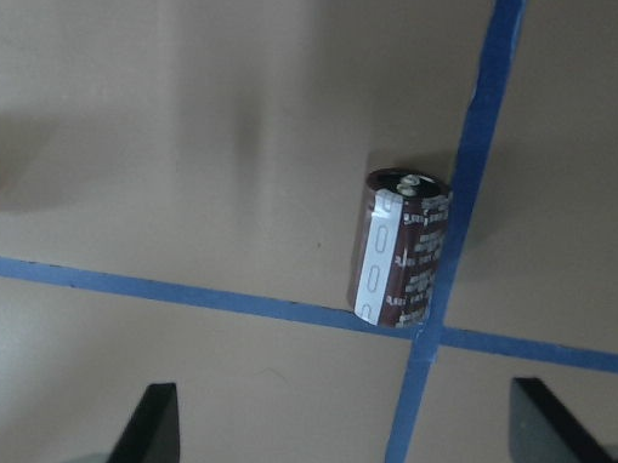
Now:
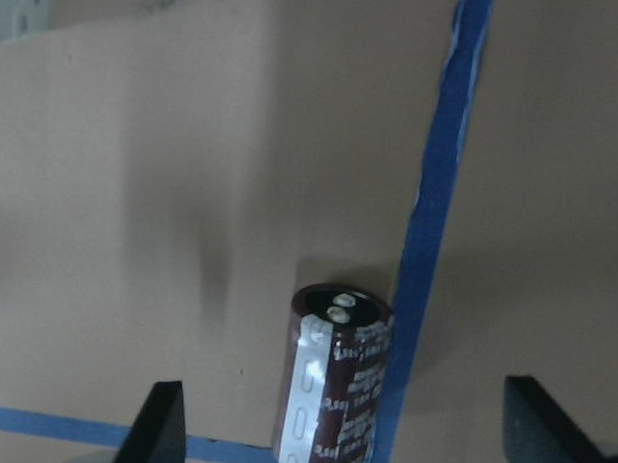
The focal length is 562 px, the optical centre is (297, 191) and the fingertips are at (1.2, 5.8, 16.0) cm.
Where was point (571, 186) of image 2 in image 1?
[611, 83]
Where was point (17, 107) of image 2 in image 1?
[131, 18]
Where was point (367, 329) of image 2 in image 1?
[431, 199]
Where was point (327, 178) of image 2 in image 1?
[395, 77]
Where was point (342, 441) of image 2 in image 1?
[409, 293]
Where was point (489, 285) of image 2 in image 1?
[534, 170]
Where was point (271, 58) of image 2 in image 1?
out of view
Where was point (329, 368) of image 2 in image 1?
[399, 231]
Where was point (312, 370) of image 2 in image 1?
[385, 233]
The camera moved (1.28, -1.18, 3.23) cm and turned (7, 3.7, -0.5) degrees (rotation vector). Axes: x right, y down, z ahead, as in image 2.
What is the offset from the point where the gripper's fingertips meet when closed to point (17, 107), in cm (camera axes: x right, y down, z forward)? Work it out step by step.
Same point in image 1: (131, 18)
Lens distortion: small
Corrected for the turn = (131, 18) rotated by (-7, -3.7, 0.5) degrees = (98, 86)
Shift in x = 98 - 17 = 81 px
Pixels from centre = 98 - 297 = -199 px
Depth = (focal length × move right - pixels from centre × move ahead) / shift = (562 × 1.28 - (-199) × 3.23) / 81 = (719.36 - (-642.77)) / 81 = 1362.13 / 81 = 16.8 cm
Right of the camera = (x - centre x) × depth / focal length = (17 - 297) × 16.8 / 562 = -8.4 cm
Down from the camera = (y - centre y) × depth / focal length = (107 - 191) × 16.8 / 562 = -2.5 cm
From the fingertips = (right, down, depth) - fingertips = (-8.4, -2.5, 16.8) - (1.2, 5.8, 16.0) = (-9.6, -8.3, 0.8) cm
Would closing now pinch that exact spot? no
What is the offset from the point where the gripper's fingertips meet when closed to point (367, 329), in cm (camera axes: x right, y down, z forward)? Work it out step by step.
Same point in image 1: (431, 199)
Lens distortion: small
Corrected for the turn = (431, 199) rotated by (-7, -3.7, 0.5) degrees = (394, 269)
Shift in y = 269 - 329 = -60 px
Pixels from centre = 269 - 191 = 78 px
Depth = (focal length × move down - pixels from centre × move ahead) / shift = (562 × (-1.18) - 78 × 3.23) / (-60) = (-663.16 - 251.94) / (-60) = -915.1 / (-60) = 15.3 cm
Right of the camera = (x - centre x) × depth / focal length = (367 - 297) × 15.3 / 562 = 1.9 cm
Down from the camera = (y - centre y) × depth / focal length = (329 - 191) × 15.3 / 562 = 3.8 cm
From the fingertips = (right, down, depth) - fingertips = (1.9, 3.8, 15.3) - (1.2, 5.8, 16.0) = (0.7, -2.0, -0.7) cm
Would closing now pinch that exact spot? no
